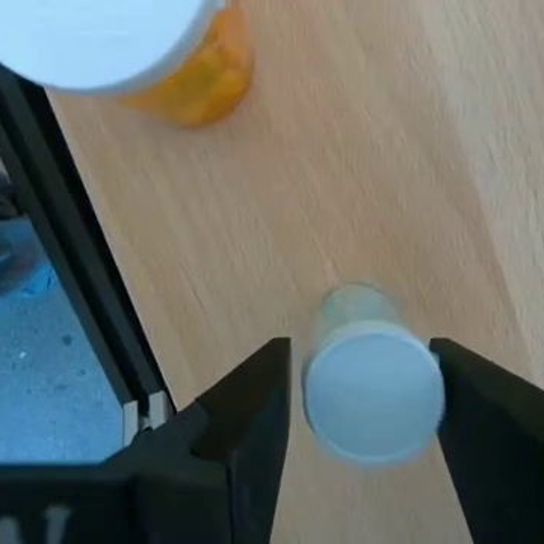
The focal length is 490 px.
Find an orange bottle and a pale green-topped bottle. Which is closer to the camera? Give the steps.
Orange bottle: at (209, 68), depth ~ 11.4 cm
Pale green-topped bottle: at (370, 396), depth ~ 9.0 cm
Compare the depths: 9.0 < 11.4
Answer: pale green-topped bottle
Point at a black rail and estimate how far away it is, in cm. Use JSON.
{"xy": [65, 227], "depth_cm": 17.7}
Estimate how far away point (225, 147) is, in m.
0.145
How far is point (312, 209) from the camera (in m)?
0.147
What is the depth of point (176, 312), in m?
0.152
